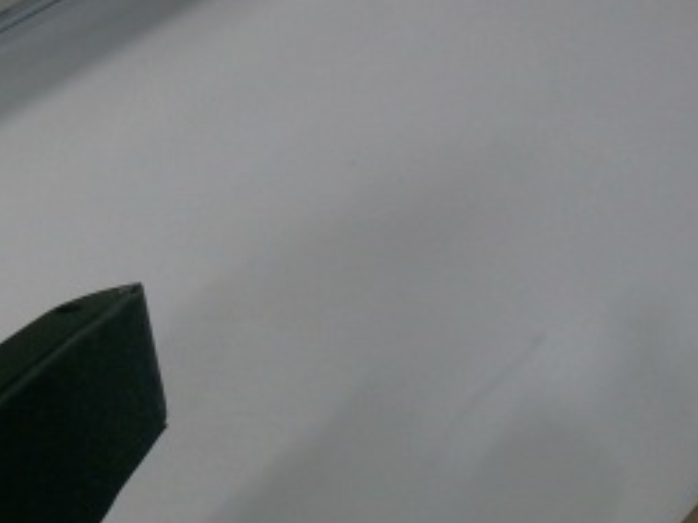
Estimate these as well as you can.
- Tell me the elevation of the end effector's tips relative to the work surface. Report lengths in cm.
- 2.4 centimetres
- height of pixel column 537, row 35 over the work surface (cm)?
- 0.0 centimetres
